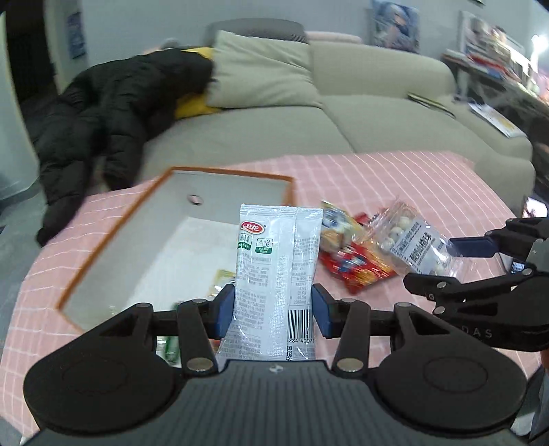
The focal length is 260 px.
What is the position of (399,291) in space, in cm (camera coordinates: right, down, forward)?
(18.2, 9.1, 33.7)

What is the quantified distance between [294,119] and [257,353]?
799 millimetres

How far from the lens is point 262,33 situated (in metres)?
0.919

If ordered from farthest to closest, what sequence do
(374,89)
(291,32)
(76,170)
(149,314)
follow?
(374,89)
(291,32)
(76,170)
(149,314)

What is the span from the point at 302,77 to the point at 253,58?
0.217 metres

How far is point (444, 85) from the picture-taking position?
1.093m

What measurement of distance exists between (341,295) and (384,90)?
1.202 metres

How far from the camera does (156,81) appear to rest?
2.086ft

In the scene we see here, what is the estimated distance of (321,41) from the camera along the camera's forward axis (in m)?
1.031

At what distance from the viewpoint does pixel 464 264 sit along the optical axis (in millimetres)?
185

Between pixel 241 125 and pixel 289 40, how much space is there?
0.567 m

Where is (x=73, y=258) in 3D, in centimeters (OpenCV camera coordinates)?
(-39.8, 5.6, 38.6)

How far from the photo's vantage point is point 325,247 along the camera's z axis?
369 mm

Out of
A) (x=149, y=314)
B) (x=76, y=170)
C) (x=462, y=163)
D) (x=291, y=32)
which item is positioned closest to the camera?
(x=149, y=314)

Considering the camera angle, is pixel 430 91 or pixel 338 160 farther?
pixel 430 91

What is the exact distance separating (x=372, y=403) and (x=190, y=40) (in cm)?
150.6

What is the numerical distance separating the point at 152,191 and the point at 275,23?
1.132 m

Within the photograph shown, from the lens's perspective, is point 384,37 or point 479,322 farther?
point 384,37

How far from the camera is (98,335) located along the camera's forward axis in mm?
64

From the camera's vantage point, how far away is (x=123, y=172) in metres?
0.546

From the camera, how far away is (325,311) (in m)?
0.109

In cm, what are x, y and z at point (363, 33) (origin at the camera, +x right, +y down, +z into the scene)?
(49.9, -111.5, 107.4)

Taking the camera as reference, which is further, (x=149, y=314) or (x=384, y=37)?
(x=384, y=37)
